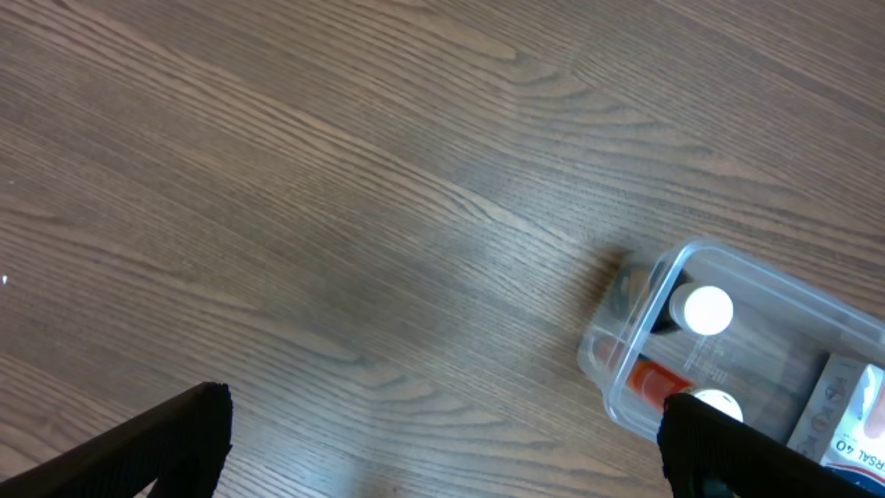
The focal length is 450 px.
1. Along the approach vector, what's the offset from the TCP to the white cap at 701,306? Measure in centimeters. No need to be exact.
15
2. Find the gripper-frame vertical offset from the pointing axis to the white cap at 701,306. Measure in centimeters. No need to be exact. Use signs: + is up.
-7
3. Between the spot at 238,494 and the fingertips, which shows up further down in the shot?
the spot at 238,494
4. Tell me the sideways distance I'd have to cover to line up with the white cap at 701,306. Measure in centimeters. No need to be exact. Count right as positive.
+15
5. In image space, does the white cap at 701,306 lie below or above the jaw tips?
above
